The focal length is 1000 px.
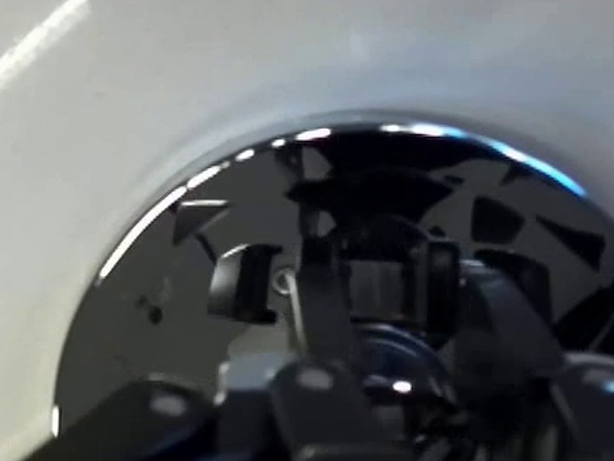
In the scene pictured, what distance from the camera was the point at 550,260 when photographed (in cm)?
20.7

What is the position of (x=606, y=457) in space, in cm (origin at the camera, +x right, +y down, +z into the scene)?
(3.2, 2.5, 11.2)

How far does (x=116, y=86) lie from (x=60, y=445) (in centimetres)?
10.2

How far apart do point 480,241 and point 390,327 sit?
29 mm

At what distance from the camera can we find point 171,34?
7.61 inches

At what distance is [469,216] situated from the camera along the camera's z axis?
0.203 meters

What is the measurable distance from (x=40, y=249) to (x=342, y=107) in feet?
0.234

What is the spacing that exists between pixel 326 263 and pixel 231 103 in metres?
0.038

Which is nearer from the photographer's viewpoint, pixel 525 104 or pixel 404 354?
pixel 404 354

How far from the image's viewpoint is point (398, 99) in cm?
20.4

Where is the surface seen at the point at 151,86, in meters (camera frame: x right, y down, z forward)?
(-0.031, -0.029, 0.198)

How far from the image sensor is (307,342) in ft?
0.471

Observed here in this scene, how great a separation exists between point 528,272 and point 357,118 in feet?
0.153

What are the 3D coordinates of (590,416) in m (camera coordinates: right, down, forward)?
(0.034, 0.022, 0.124)

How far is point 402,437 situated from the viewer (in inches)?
7.26

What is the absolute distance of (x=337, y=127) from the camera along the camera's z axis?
0.199 metres

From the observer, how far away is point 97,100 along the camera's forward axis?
0.198 meters

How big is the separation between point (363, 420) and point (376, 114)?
98mm

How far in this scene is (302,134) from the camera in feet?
0.656
